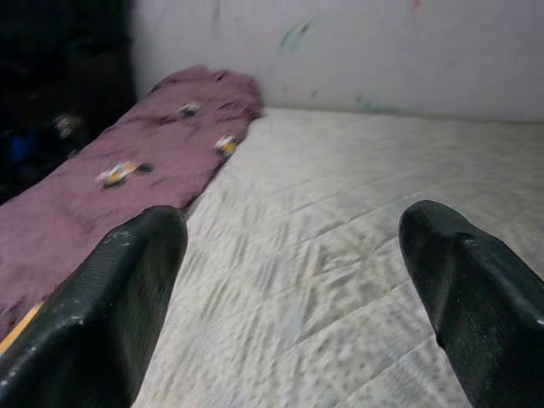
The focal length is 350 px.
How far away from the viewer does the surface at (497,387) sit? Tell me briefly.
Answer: Estimated at 6.3 cm.
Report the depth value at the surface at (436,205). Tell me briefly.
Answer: 9.3 cm.
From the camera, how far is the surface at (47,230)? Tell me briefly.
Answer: 67.3 cm.
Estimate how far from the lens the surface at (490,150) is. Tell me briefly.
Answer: The surface at (490,150) sits about 105.5 cm away.
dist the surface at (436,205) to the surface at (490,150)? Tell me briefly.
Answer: Roughly 115.1 cm in a straight line.
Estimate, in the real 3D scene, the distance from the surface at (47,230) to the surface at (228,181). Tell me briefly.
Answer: Estimated: 39.5 cm.
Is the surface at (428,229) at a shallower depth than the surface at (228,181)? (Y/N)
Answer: Y.
